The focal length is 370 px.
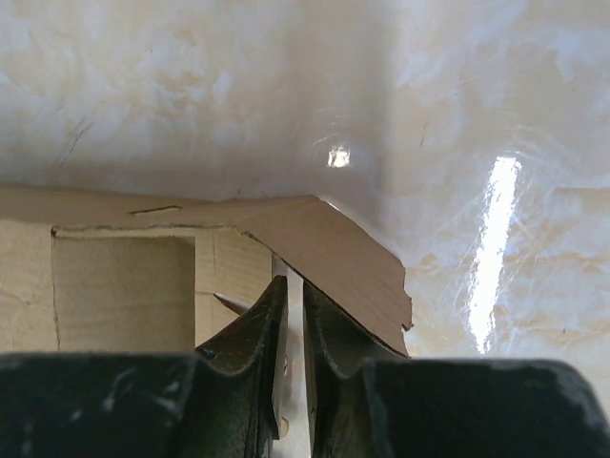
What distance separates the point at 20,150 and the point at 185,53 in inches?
4.67

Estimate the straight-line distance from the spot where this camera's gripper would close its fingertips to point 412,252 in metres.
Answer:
0.056

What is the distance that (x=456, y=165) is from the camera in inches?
6.10

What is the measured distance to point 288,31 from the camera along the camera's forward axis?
159mm

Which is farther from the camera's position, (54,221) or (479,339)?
(479,339)

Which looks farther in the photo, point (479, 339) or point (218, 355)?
point (479, 339)

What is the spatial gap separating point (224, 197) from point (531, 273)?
0.469 feet

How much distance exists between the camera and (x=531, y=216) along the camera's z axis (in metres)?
0.152

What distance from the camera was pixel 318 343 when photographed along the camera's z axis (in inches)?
3.30

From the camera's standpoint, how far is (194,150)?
18.3 cm

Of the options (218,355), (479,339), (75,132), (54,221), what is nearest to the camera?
(218,355)

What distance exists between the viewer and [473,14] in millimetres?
140

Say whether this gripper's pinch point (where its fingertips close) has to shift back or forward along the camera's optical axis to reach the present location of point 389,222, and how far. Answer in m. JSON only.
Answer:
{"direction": "forward", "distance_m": 0.018}

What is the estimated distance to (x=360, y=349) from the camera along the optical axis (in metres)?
0.079

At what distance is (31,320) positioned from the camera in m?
0.103

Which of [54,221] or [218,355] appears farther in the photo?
[54,221]

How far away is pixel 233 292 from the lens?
0.195 m

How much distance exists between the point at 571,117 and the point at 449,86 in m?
0.047

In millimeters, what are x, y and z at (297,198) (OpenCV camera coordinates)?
(-3, -15, 166)

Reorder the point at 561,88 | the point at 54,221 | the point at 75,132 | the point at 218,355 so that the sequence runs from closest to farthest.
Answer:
1. the point at 218,355
2. the point at 54,221
3. the point at 561,88
4. the point at 75,132

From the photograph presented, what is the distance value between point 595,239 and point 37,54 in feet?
0.907

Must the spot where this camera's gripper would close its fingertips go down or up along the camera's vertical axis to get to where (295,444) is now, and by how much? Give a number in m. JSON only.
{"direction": "down", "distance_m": 0.100}

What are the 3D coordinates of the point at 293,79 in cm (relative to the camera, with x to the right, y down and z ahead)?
(-0.5, -6.7, 16.3)

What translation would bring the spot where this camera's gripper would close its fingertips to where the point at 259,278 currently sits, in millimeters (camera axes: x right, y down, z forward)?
(-19, 3, 36)

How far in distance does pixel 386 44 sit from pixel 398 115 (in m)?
0.029

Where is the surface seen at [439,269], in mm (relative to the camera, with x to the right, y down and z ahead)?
(60, 17, 167)

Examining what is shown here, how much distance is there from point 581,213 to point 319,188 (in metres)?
0.107
